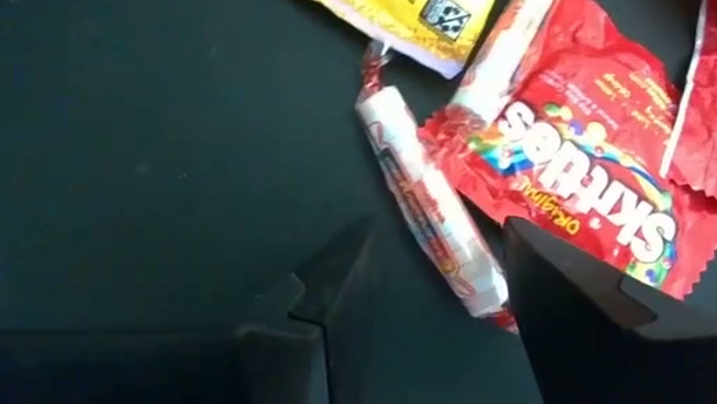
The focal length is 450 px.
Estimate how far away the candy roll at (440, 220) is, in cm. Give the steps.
Real span ≈ 7.4 cm
Endpoints: (362, 65), (489, 317)
Apparent span = √((489 - 362)² + (317 - 65)²) = 282 px
Depth = focal length × real span / apparent span = 450 × 7.4 / 282 = 11.8 cm
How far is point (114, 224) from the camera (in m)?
0.11
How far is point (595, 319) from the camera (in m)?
0.06
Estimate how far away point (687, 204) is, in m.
0.12
